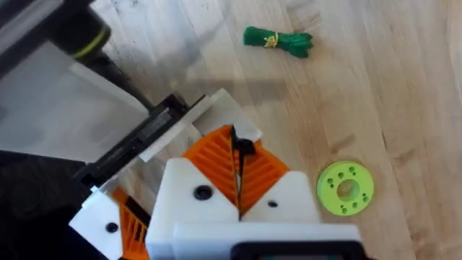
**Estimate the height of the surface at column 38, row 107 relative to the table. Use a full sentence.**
Measured up from the table, the surface at column 38, row 107 is at 0.263 m.

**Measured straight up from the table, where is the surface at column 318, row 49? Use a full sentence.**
Relative to the table, the height of the surface at column 318, row 49 is 0.000 m.

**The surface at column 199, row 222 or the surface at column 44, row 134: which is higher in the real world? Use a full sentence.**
Of the surface at column 199, row 222 and the surface at column 44, row 134, the surface at column 199, row 222 is higher.

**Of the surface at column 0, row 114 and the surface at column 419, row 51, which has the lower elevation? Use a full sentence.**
The one that's lower is the surface at column 419, row 51.

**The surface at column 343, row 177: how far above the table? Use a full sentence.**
Relative to the table, the height of the surface at column 343, row 177 is 0.020 m.

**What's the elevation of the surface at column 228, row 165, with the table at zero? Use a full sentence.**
Measured up from the table, the surface at column 228, row 165 is at 0.281 m.

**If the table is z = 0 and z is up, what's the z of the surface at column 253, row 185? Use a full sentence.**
Relative to the table, the height of the surface at column 253, row 185 is 0.292 m.

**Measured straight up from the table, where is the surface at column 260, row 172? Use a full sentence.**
The surface at column 260, row 172 is 0.285 m above the table.

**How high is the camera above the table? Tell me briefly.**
The lens's height over the table is 0.396 m.

